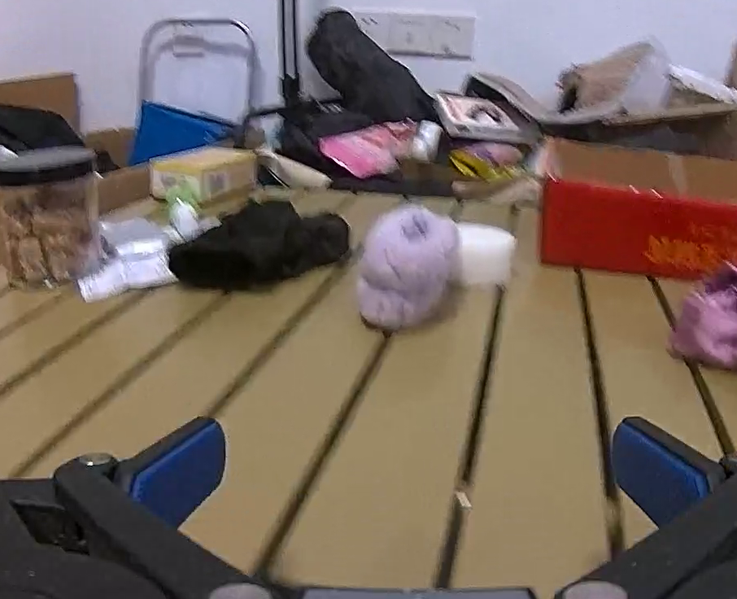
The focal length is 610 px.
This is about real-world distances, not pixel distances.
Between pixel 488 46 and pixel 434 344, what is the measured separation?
0.96 meters

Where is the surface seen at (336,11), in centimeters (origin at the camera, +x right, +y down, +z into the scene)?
(-7.2, -57.1, 111.8)

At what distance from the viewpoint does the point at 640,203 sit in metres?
0.43

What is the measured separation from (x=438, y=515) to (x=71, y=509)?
0.16 meters

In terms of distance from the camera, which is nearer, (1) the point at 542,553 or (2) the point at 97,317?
(1) the point at 542,553

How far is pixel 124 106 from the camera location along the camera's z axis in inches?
53.79

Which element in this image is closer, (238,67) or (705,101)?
(705,101)

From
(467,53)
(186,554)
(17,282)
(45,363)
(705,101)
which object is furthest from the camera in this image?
(467,53)

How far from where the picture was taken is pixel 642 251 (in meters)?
0.44

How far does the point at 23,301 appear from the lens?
39.3 cm

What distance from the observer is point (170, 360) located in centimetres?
32.4

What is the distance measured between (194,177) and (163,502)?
56.3 cm

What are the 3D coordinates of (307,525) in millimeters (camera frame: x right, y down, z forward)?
(-23, 82, 210)

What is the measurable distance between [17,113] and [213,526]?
3.853ft

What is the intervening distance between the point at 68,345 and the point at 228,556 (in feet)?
0.66

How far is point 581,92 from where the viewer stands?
830 mm

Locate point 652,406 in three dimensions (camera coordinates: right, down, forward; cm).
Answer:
(14.2, 5.5, 28.0)

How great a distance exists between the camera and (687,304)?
0.32m

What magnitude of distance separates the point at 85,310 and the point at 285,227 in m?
0.16

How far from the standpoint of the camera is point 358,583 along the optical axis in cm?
18.5

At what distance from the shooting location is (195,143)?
1.19 meters

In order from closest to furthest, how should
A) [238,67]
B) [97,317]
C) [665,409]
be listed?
1. [665,409]
2. [97,317]
3. [238,67]
